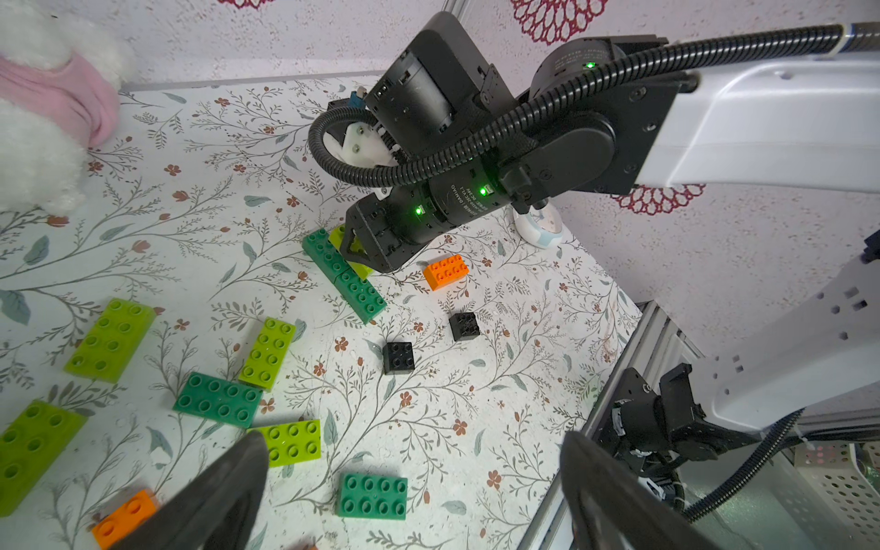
### If the gripper moves left in the camera's view, relative to the loose dark green brick @ 372,494 is it heading away from it or toward it?
toward it

### To keep clear of the loose lime brick @ 291,443, which way should the gripper head, left or right, from the camera's view?
right

